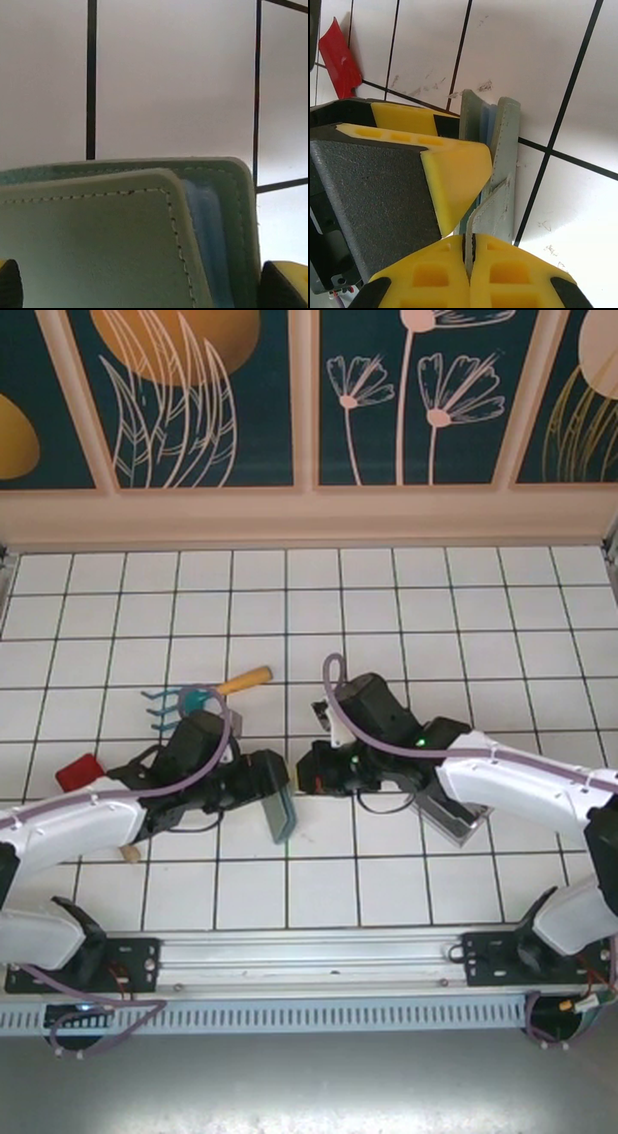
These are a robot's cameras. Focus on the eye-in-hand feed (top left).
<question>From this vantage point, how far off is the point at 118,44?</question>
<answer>about 15.1 cm</answer>
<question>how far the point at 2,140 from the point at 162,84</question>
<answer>about 7.0 cm</answer>
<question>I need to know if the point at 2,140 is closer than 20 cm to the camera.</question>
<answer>yes</answer>
